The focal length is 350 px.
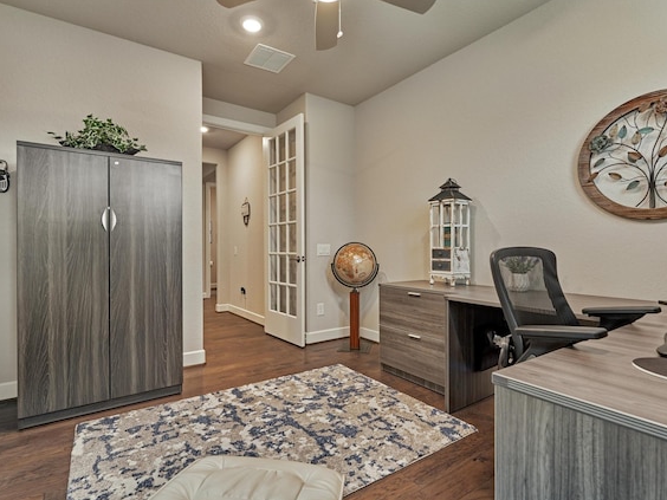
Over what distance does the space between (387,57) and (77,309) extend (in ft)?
10.6

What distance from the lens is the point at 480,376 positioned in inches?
102

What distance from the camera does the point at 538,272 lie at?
1.77 m

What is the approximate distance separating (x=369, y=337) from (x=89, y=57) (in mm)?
3788

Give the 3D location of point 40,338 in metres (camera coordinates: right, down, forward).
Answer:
(-1.82, 0.55, 2.09)

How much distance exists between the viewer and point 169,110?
3.08 meters

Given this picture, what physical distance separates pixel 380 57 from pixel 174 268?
2.61 metres

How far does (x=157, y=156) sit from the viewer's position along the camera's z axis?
9.86ft

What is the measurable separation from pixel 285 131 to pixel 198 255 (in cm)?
179

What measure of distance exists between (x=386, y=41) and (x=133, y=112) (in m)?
2.25

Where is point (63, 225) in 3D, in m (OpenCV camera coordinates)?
(-1.74, -0.16, 2.17)

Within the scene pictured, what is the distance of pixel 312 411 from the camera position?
7.51 feet

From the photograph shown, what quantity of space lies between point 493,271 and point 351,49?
2.47 meters

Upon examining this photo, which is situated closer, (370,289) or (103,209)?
(103,209)

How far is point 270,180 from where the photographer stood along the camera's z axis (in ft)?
14.5

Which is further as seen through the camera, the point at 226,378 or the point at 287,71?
the point at 287,71

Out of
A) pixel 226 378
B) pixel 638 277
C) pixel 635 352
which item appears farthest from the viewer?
pixel 226 378

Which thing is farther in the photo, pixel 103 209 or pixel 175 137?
pixel 175 137

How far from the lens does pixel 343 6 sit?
2518mm

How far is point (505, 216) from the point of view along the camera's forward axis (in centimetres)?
286

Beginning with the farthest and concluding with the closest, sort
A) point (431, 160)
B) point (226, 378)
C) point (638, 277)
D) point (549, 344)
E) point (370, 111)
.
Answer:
point (370, 111), point (431, 160), point (226, 378), point (638, 277), point (549, 344)

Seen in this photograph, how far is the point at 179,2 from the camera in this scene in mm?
2448

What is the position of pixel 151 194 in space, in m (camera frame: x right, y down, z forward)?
(-1.33, -0.41, 2.49)
